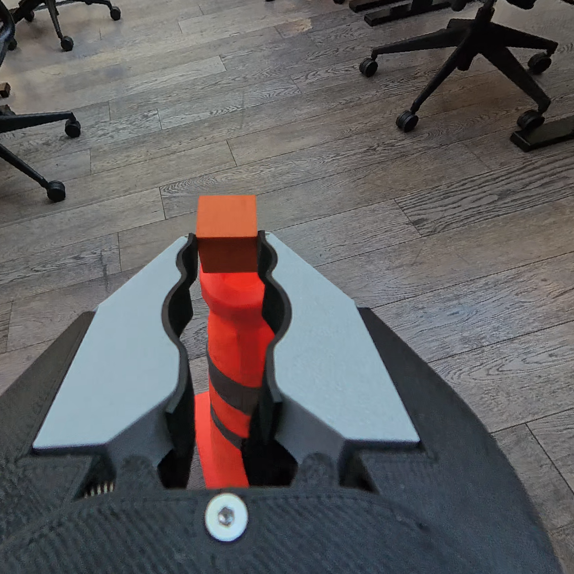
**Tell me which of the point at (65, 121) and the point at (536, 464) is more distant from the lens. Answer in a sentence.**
The point at (65, 121) is further.

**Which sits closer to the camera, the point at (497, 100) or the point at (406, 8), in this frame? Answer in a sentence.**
The point at (497, 100) is closer.

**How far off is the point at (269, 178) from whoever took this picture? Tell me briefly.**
Depth: 1.22 m.

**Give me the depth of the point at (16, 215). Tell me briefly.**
Roughly 1.12 m from the viewpoint.

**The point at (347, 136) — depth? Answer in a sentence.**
I'd say 1.33 m.

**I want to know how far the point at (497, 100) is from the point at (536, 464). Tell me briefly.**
Straight line: 1.25 m.

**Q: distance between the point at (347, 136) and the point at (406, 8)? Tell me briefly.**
Best guess: 1.00 m.

